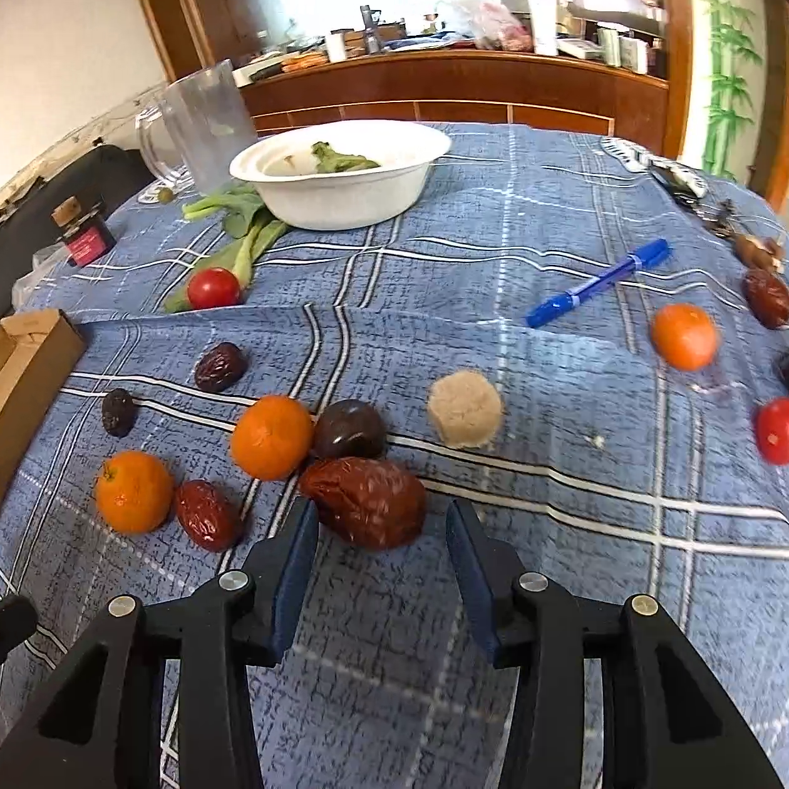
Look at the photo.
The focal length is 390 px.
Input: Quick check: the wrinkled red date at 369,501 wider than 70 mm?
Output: no
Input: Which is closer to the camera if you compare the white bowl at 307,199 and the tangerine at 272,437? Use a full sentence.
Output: The nearer to the camera, of the white bowl at 307,199 and the tangerine at 272,437, is the tangerine.
